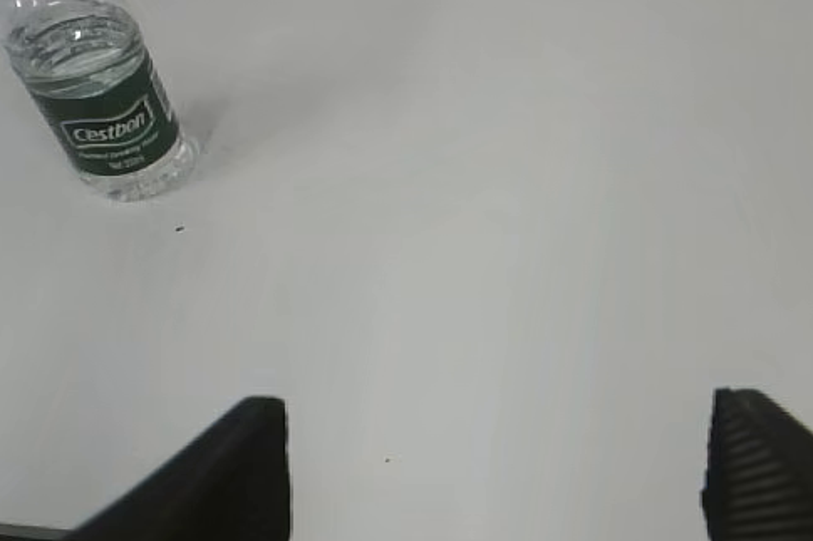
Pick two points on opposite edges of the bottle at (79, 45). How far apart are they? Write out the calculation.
Physical size ≈ 5.8 cm
Endpoints: (19, 76), (133, 19)
Size in the image = √((133 − 19)² + (76 − 19)²) = 127 px
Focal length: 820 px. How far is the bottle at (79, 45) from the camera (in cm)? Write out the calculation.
Distance = focal length × physical size ÷ size in the image = 820 × 5.8 ÷ 127 = 37.4 cm
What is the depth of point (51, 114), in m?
0.401
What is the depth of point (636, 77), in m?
0.528
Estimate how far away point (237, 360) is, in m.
0.398
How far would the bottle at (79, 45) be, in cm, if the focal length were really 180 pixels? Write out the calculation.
Distance = focal length × physical size ÷ size in the image = 180 × 5.8 ÷ 127 = 8.2 cm
